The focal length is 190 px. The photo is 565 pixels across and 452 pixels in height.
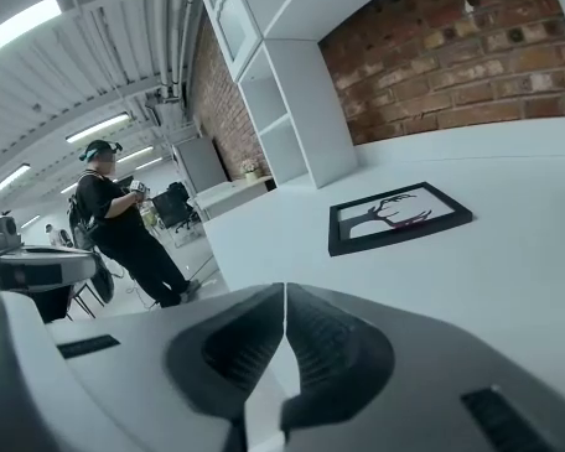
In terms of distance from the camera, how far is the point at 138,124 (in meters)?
3.106

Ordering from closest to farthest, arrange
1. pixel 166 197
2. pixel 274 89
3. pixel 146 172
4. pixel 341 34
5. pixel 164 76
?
pixel 341 34 < pixel 274 89 < pixel 164 76 < pixel 166 197 < pixel 146 172

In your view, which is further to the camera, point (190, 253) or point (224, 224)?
point (190, 253)

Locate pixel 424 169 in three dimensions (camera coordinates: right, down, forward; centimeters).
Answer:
(35.6, -13.0, 38.2)

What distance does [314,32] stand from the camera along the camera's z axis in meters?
0.406

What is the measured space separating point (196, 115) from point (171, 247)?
2.382 metres

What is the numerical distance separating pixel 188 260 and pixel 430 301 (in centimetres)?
263.6

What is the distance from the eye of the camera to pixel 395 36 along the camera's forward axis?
326mm

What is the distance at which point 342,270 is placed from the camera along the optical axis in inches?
8.99

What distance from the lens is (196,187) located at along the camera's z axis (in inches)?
95.15

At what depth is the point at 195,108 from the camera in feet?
8.541

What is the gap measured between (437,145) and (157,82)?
3.647m

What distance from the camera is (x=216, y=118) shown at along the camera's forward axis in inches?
77.06

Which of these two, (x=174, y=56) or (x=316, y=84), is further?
(x=174, y=56)

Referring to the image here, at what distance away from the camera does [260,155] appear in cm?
148.4

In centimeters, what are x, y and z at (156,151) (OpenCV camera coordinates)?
(-295.6, -162.2, 366.9)

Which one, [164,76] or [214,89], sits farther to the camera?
[164,76]

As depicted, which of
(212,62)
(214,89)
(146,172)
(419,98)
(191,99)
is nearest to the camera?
(419,98)

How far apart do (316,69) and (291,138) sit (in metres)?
0.321

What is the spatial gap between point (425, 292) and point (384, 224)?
12.9 centimetres

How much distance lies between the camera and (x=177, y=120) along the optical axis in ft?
11.278

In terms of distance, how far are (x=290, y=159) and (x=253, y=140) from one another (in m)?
0.839

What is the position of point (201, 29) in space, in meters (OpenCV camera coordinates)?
(-0.855, -1.915, 1.162)
